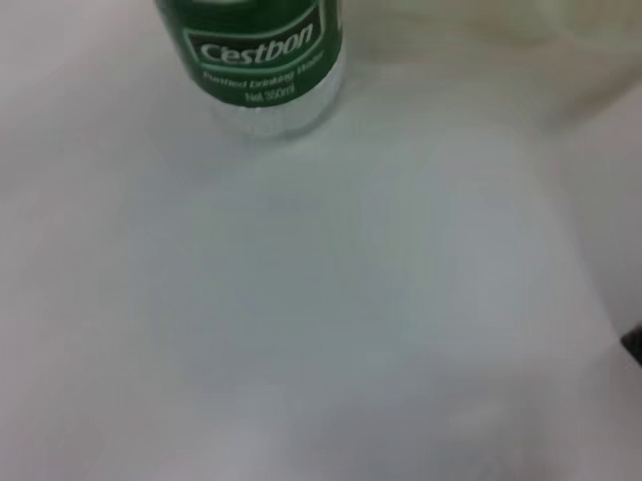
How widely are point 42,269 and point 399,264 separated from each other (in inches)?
5.10

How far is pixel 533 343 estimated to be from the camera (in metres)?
0.206

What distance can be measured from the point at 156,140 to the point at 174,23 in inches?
2.63

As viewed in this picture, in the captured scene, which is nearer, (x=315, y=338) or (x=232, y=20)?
(x=232, y=20)

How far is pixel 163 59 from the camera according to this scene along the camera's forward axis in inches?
9.71

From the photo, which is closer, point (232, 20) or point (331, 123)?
point (232, 20)

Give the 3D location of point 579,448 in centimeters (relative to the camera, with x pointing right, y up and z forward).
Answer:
(8.0, -6.6, 19.6)

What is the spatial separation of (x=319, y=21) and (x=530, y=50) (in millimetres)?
99

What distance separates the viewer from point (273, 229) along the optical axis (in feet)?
0.732

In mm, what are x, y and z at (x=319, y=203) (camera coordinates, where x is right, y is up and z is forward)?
(-3, 14, 225)

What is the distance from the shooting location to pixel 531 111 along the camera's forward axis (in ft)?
0.762

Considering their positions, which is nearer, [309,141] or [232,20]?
[232,20]

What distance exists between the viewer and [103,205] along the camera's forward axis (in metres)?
0.229

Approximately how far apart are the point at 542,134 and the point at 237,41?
0.120 m

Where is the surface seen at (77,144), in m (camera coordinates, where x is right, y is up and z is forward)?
(-0.097, 0.038, 0.237)

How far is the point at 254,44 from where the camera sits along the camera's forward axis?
0.587 feet

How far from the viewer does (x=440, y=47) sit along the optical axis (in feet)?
0.794

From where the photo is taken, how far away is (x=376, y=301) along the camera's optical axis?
0.700 ft

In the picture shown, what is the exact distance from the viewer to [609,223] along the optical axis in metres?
0.218

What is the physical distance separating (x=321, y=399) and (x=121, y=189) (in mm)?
108

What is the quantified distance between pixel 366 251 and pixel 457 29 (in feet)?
0.324
